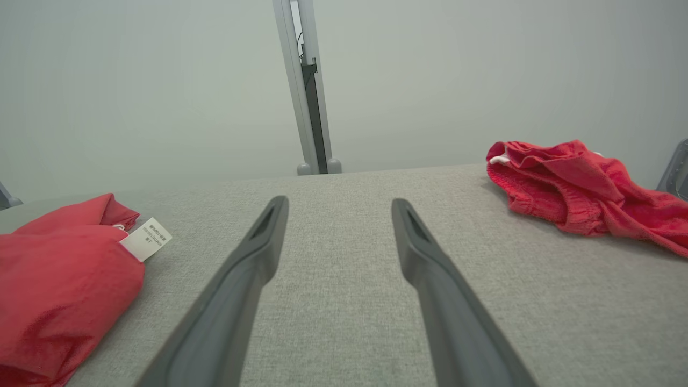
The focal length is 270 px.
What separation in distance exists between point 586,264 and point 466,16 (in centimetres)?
57.0

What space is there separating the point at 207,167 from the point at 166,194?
375 millimetres

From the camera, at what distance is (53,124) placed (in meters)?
0.68

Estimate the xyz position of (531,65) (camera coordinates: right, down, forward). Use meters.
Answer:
(0.432, -0.332, 0.577)

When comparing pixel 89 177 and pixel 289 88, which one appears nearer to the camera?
pixel 289 88

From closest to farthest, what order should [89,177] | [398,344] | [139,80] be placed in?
1. [398,344]
2. [139,80]
3. [89,177]

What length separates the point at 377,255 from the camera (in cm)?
22.7

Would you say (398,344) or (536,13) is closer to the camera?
(398,344)

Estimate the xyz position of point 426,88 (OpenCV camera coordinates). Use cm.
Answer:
(19.9, -29.2, 61.8)

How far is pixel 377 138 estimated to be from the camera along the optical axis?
0.69m

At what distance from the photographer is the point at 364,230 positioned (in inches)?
10.20

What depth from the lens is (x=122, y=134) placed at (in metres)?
0.69

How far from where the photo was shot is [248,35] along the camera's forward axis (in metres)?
0.57

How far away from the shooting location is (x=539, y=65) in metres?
0.58

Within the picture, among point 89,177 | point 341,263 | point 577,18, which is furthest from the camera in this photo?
point 89,177

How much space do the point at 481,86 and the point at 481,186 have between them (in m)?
0.42

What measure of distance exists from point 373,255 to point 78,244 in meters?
0.23

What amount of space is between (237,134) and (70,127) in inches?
18.67

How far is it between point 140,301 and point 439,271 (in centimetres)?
24.7

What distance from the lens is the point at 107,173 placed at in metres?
0.76

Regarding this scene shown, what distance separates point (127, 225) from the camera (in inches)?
12.02

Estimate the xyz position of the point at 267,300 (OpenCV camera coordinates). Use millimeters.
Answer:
(-59, 69, 200)
